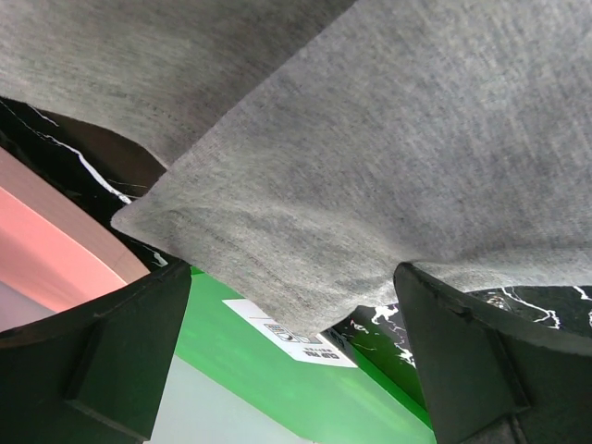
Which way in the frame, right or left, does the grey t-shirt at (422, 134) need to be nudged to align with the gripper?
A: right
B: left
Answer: B
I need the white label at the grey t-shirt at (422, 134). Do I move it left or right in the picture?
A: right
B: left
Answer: A
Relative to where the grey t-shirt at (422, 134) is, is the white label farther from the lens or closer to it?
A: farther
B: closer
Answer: A
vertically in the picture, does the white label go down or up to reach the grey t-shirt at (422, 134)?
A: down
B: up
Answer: B
